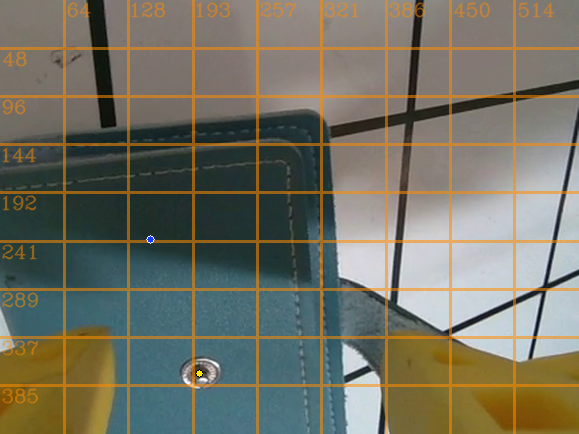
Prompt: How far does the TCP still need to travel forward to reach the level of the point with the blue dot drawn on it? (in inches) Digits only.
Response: 0.6

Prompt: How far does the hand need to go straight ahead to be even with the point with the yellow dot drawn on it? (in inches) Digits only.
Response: 0.6

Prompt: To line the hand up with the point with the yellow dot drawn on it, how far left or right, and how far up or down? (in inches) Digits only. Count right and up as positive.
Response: -0.4, -0.8

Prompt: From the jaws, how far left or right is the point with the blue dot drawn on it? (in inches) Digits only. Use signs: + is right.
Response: -0.7

